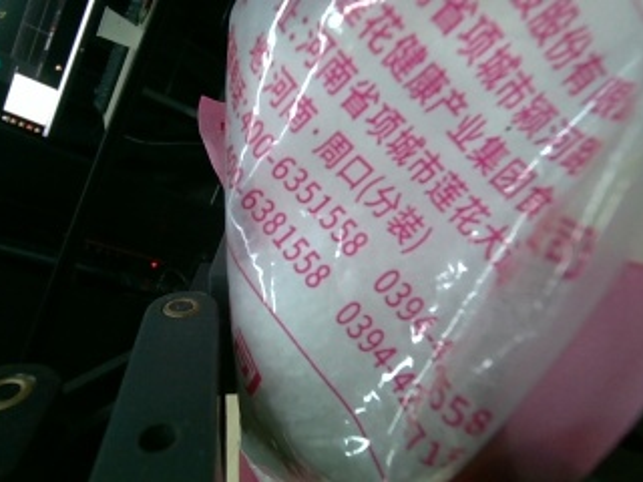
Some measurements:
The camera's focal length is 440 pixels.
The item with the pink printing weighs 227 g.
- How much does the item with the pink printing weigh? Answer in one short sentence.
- It weighs 227 g.
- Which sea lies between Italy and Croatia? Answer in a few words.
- The Adriatic Sea
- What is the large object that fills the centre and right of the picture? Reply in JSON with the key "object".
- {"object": "plastic bag"}
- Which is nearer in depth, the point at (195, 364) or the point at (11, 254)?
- Should be the point at (195, 364).
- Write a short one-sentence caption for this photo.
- Pink Chinese text and phone numbers run at a slant across shiny packaging in a dark setting.
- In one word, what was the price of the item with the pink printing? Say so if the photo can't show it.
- Unknown
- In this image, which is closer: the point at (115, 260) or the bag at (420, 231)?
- The bag at (420, 231) is in front.
